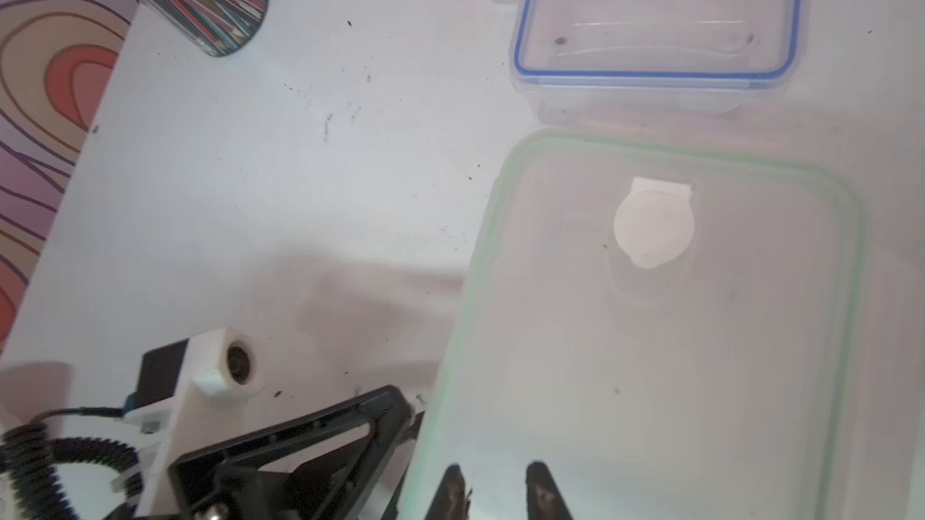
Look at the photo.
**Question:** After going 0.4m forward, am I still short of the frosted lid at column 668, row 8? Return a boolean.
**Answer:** false

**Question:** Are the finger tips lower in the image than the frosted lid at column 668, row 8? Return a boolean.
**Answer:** true

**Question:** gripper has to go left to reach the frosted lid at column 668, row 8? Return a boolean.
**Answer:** false

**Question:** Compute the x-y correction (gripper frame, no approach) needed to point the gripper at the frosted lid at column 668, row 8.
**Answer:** right 0.112m and up 0.119m

